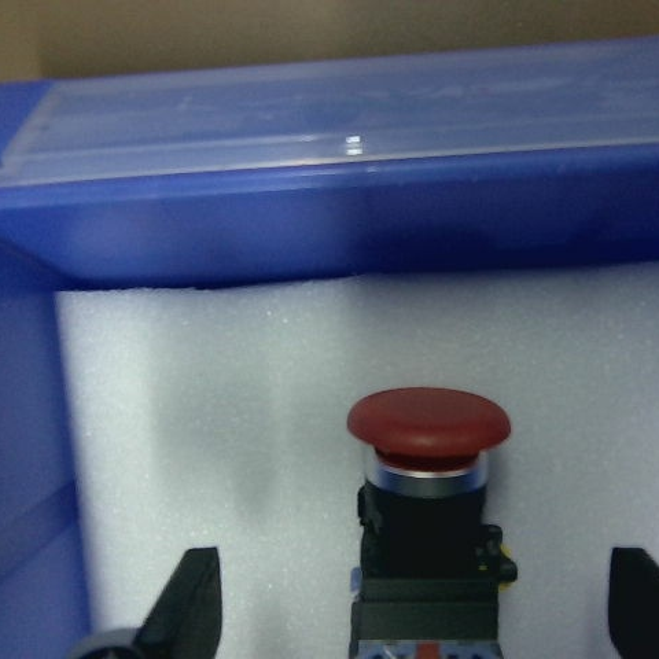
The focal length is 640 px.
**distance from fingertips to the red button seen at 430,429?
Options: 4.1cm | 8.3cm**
4.1cm

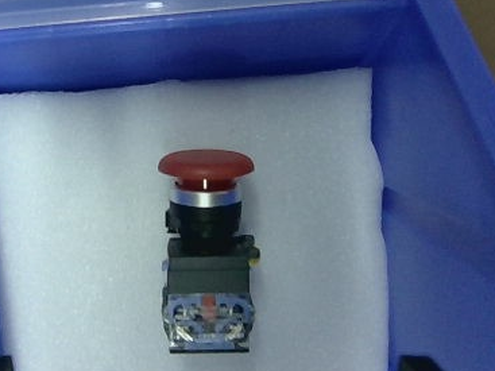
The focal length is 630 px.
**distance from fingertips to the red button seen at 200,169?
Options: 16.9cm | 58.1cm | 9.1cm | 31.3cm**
9.1cm

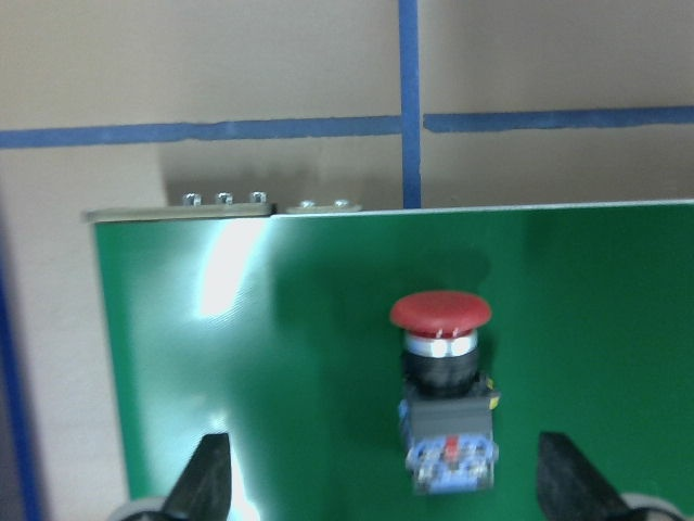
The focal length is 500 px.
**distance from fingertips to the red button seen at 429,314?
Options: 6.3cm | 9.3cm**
6.3cm

